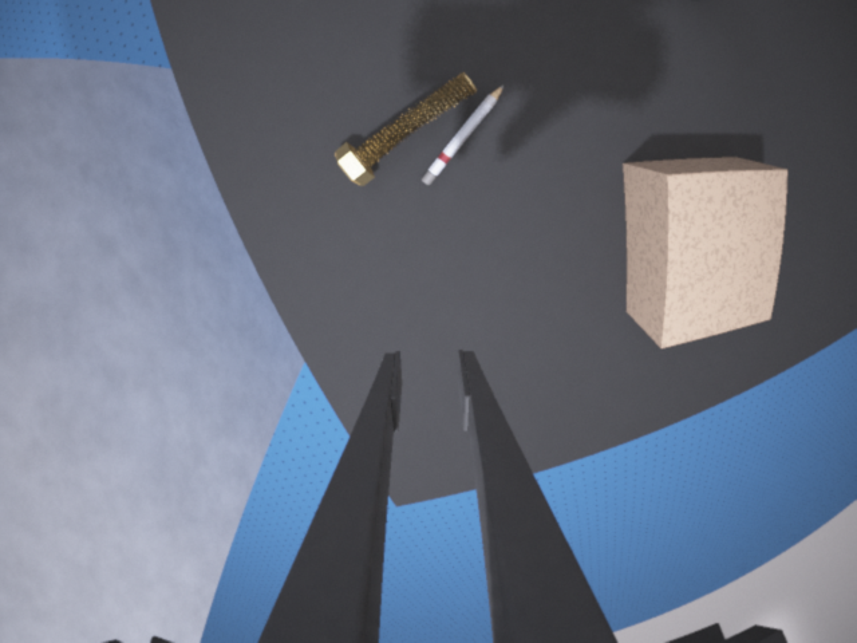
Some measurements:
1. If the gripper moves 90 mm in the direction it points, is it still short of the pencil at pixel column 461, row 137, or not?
Yes.
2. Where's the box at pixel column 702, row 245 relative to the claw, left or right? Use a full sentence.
The side of the gripper that the box at pixel column 702, row 245 is on is the right.
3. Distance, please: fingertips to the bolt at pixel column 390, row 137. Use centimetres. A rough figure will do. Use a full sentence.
The gap between the jaw tips and the bolt at pixel column 390, row 137 is about 20 cm.
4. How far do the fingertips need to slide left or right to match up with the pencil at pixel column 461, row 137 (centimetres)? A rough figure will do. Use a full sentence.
The horizontal offset in the image from the tool tip to the pencil at pixel column 461, row 137 is 3 cm right.
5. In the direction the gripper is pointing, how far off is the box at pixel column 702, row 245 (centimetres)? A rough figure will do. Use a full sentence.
Depth-wise, along the approach, the box at pixel column 702, row 245 lies in front of the fingers by 12 cm.
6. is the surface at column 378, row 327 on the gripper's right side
No.
